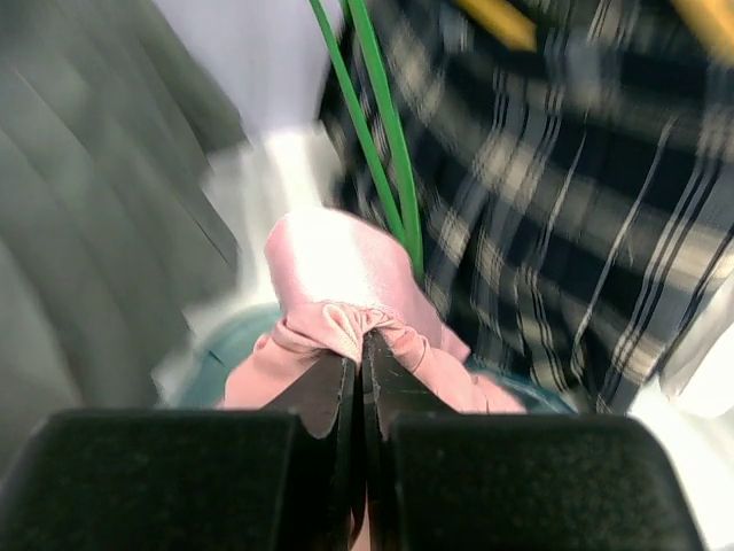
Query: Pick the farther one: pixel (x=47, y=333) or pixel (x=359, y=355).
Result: Pixel (x=47, y=333)
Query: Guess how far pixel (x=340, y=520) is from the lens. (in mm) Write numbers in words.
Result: Sixty-seven millimetres
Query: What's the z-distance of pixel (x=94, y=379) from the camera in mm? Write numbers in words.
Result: Two hundred ninety-two millimetres
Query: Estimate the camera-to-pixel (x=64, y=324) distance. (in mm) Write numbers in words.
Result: Two hundred seventy-four millimetres
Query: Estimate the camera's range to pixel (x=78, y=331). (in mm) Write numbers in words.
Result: Two hundred eighty-six millimetres
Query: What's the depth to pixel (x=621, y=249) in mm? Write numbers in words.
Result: Two hundred eighty-one millimetres
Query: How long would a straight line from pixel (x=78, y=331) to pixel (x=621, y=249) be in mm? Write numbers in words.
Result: Three hundred fifty-one millimetres
